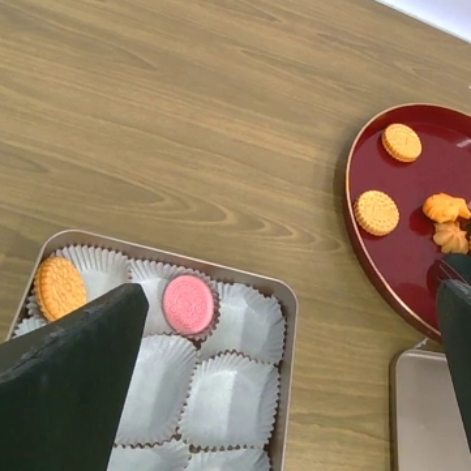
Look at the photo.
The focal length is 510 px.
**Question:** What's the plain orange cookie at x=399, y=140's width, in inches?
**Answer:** 1.8 inches

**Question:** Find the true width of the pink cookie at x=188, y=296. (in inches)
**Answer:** 1.4 inches

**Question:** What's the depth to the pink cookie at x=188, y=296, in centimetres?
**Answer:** 37.4 centimetres

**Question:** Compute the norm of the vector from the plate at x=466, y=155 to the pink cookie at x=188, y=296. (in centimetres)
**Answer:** 39.6 centimetres

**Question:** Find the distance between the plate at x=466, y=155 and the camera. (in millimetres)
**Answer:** 612 millimetres

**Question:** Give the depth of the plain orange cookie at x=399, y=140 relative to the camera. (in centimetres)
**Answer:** 56.4 centimetres

